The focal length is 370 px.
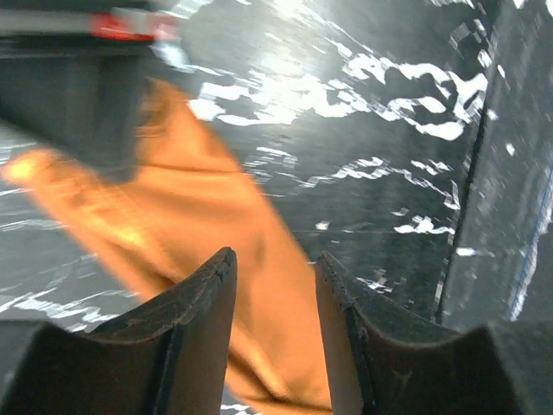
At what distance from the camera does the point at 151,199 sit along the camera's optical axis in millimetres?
200

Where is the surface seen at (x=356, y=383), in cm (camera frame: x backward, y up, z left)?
(-6.8, -3.2, -1.5)

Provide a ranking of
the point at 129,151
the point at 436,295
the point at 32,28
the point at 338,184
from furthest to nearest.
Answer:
the point at 436,295 → the point at 338,184 → the point at 129,151 → the point at 32,28

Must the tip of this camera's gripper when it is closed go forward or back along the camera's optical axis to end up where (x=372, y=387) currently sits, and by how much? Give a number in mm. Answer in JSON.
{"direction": "back", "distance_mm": 92}

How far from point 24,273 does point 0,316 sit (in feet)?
0.10

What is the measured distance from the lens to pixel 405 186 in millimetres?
240

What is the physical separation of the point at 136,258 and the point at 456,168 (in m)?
0.21

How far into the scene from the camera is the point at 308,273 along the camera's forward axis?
0.23 metres

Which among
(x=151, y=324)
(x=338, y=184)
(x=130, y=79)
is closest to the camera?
(x=151, y=324)

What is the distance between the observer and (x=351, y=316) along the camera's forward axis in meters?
0.08

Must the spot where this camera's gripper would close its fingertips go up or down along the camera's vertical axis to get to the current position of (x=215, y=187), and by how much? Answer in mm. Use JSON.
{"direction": "up", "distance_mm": 30}

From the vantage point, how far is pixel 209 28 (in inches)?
7.44

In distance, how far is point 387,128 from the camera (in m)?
0.23

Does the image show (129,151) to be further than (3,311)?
No

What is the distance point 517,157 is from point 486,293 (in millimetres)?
105

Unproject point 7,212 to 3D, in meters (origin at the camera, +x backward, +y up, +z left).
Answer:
(-0.191, -0.002, 0.138)

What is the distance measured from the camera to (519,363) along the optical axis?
0.101ft

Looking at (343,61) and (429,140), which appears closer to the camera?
(343,61)

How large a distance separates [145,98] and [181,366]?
4.63 inches

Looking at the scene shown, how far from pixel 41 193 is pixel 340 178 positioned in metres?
0.16

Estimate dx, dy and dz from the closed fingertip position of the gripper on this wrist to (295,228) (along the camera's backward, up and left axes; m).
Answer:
(-0.081, 0.006, -0.012)

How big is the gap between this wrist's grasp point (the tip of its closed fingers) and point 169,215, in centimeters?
8.0

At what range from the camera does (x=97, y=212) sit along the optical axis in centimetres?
19.0

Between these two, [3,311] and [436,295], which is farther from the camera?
[436,295]

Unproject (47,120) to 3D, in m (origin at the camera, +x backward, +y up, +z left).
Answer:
(-0.138, 0.032, 0.084)

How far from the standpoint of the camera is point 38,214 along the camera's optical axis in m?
0.20
